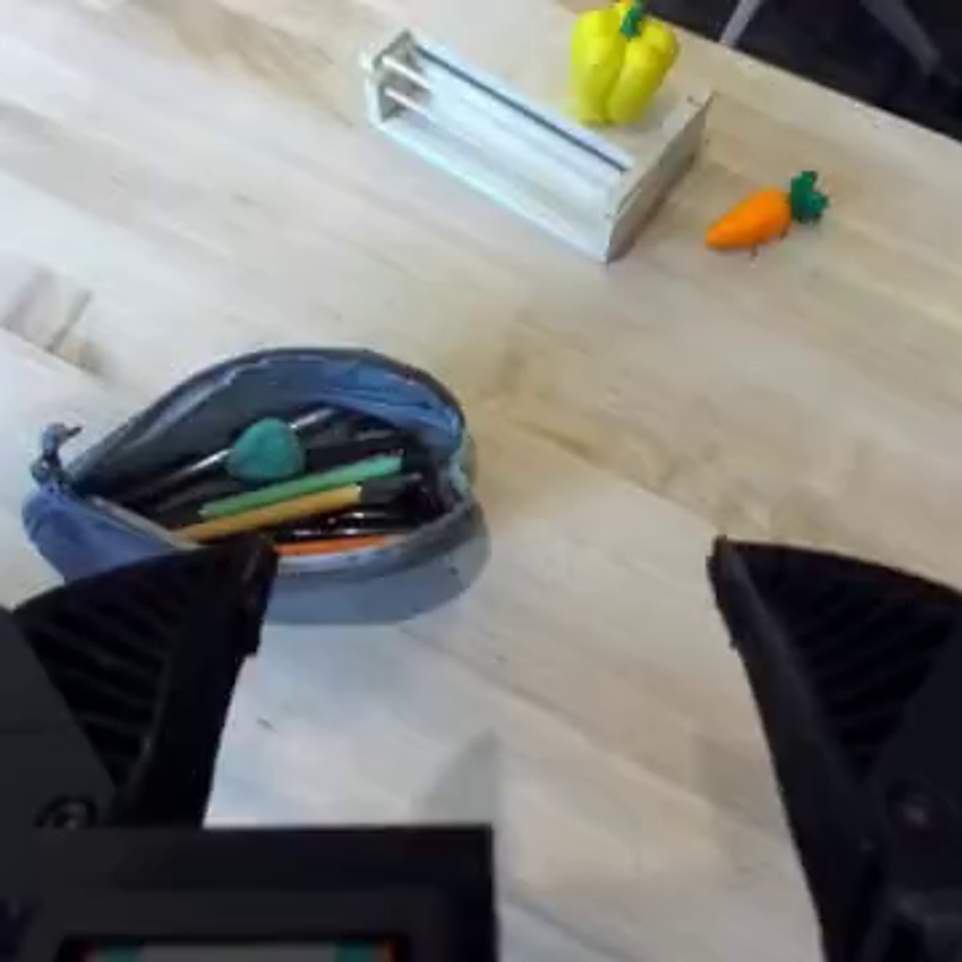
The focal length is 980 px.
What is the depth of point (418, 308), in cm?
60.1
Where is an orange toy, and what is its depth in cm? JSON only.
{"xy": [757, 223], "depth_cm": 59.9}
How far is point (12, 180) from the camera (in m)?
0.632
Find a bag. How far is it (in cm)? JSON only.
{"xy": [260, 386], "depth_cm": 49.6}
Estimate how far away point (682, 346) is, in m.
0.593
